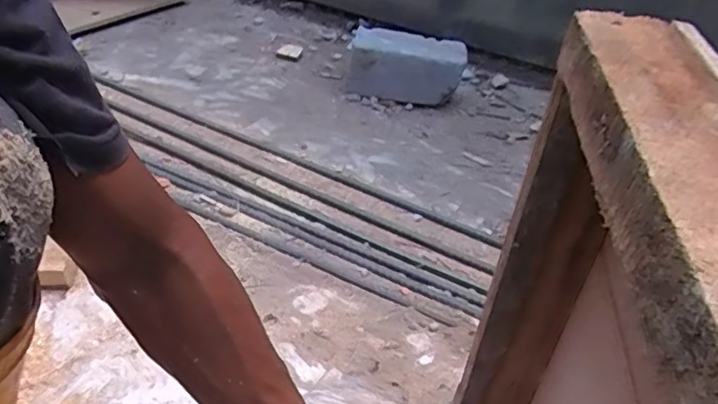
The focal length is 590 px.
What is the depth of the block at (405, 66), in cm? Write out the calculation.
Opposite edges: (349, 57), (462, 77)
Physical size ≈ 22.9 cm
Size in pixels = √((462 - 349)² + (77 - 57)²) = 115 px
Depth = focal length · physical size / size in pixels = 590 · 22.9 / 115 = 117.5 cm
